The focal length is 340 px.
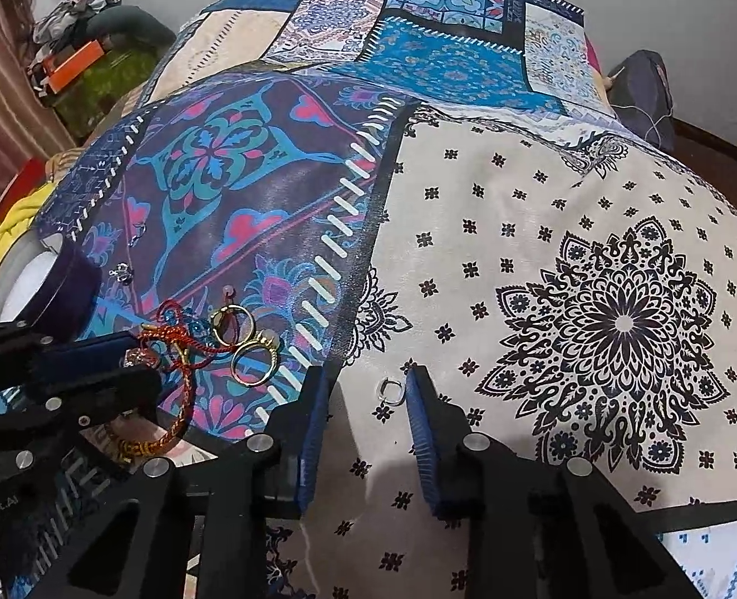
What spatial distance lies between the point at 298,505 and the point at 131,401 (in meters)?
0.092

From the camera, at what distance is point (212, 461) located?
0.070 meters

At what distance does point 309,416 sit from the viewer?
0.302ft

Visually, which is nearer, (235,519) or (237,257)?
(235,519)

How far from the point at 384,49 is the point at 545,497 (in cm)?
51.0

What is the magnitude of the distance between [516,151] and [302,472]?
0.539ft

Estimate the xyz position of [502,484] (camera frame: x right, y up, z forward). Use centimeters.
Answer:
(2.9, -4.0, 6.3)

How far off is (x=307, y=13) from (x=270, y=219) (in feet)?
1.776

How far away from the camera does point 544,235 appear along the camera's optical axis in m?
0.131

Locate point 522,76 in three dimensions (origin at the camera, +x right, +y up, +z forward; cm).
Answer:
(21.0, 29.8, 35.7)

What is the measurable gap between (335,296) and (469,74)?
0.383 metres

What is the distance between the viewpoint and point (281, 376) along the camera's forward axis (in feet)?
0.428

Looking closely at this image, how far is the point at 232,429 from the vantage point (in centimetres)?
11.7

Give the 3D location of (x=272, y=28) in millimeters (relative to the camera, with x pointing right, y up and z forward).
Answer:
(-162, 463, 435)

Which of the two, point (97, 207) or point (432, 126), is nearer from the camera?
point (432, 126)

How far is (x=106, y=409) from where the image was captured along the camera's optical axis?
96 mm

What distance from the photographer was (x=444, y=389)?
117 millimetres

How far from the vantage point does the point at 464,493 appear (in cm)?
6.6

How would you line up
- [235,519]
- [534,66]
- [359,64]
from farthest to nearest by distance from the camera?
[534,66]
[359,64]
[235,519]

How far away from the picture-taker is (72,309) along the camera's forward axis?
0.452ft

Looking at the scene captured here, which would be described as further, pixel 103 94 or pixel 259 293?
pixel 103 94

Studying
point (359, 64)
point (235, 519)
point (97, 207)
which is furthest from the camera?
point (359, 64)

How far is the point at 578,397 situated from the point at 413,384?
5.2 cm
